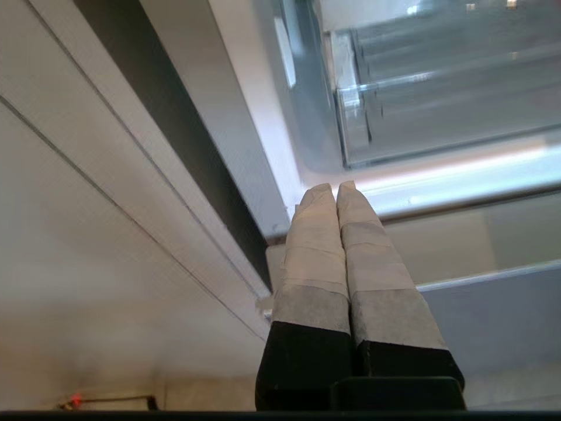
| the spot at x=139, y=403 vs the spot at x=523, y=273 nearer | spot at x=523, y=273 |
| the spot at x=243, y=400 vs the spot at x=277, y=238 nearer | spot at x=277, y=238 |
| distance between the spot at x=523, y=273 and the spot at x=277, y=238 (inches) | 8.2 |
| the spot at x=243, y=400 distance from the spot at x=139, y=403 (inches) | 11.5 |
